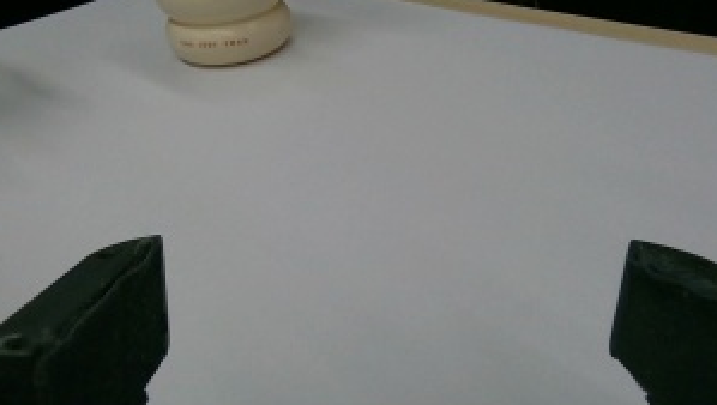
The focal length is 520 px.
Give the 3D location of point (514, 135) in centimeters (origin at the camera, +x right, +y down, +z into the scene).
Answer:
(8.7, -3.7, 29.7)

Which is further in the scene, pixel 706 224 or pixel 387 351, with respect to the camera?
pixel 706 224

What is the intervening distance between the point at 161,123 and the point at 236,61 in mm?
92

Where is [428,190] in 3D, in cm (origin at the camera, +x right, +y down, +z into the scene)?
(3.5, -0.6, 26.3)

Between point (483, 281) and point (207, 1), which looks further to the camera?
point (207, 1)

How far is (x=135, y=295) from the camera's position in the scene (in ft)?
0.249

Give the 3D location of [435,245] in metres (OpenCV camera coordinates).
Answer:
(0.033, 0.019, 0.230)

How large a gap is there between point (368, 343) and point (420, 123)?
0.162 m

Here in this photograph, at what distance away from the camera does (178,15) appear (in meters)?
0.388

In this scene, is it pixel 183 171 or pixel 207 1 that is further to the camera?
pixel 207 1

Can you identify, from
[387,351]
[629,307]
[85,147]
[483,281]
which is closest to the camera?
[629,307]

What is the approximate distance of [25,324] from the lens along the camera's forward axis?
0.199 feet

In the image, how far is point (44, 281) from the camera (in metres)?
0.231

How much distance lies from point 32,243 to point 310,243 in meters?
0.144

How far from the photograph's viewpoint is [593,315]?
0.636ft

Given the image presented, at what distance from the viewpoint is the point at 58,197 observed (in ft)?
0.936

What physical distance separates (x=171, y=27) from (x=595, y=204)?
1.090 feet

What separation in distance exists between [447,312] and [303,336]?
5.6 cm

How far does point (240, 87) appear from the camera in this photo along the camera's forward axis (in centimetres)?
37.8

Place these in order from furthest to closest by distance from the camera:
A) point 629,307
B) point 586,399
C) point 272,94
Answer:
point 272,94 > point 586,399 > point 629,307

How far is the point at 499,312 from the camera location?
7.82 inches

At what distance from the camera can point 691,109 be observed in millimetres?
304

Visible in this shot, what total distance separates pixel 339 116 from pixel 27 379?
287mm
